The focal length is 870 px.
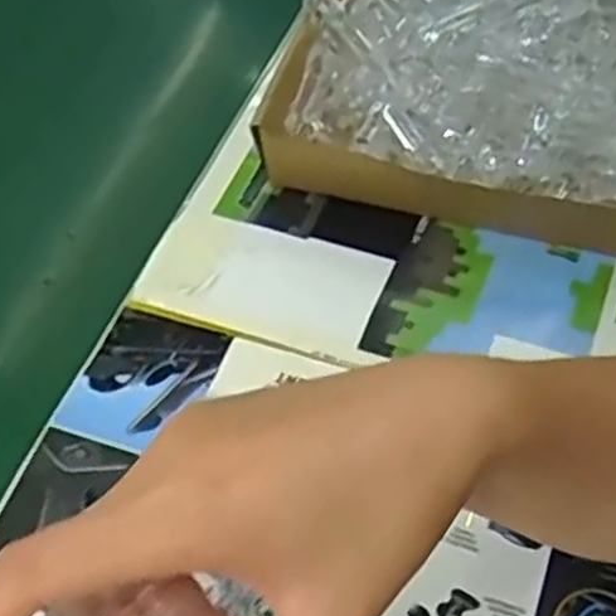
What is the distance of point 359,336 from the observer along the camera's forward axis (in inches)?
20.97

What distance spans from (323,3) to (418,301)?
22.4 centimetres

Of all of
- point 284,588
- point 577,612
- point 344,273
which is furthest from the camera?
point 344,273

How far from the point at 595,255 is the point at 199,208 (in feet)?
0.870

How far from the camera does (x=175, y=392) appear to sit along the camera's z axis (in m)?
0.531

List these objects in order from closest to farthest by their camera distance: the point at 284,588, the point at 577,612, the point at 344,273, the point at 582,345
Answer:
the point at 284,588
the point at 577,612
the point at 582,345
the point at 344,273

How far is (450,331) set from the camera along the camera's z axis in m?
0.522

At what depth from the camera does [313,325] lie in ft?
1.777

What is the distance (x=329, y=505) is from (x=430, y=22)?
449mm

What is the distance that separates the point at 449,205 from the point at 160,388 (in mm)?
213

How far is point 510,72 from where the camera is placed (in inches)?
20.75

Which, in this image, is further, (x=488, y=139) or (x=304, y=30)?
(x=304, y=30)

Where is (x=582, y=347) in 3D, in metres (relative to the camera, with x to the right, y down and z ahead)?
(0.164, 0.023, 0.509)

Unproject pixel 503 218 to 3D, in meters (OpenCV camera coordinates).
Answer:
(0.123, -0.056, 0.540)

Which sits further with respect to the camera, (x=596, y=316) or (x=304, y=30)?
(x=304, y=30)

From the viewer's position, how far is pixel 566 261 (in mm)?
537

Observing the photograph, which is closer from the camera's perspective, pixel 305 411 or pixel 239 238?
pixel 305 411

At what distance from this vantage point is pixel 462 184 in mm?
528

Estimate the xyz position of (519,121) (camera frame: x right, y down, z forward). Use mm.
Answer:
(127, -112, 514)

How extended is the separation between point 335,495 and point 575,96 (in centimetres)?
38.2

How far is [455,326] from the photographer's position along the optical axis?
0.523 meters

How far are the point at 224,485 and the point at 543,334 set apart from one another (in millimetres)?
334

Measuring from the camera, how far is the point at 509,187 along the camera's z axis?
1.789 ft
